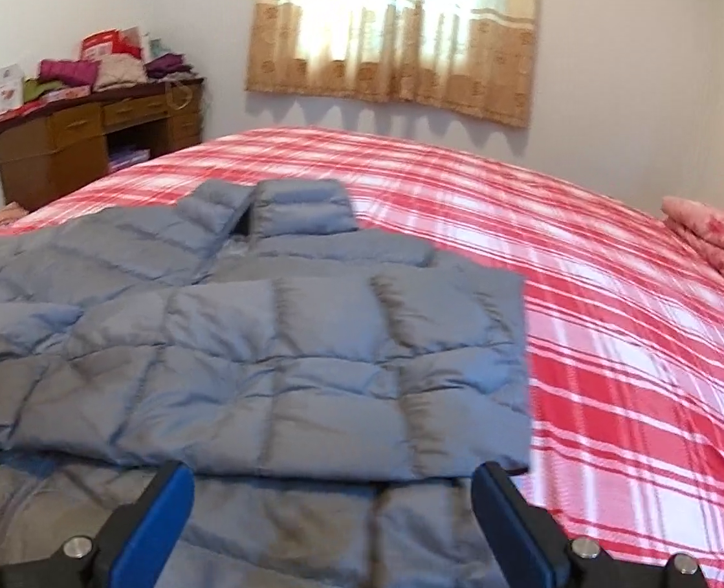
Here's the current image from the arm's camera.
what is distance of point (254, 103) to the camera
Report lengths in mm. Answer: 2051 millimetres
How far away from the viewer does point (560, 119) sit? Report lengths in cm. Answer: 169.6 centimetres
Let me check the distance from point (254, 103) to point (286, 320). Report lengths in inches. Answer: 87.6 inches
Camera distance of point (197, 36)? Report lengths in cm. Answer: 187.5 centimetres
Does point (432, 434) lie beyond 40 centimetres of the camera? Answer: no
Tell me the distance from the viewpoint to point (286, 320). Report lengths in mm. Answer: 221 millimetres
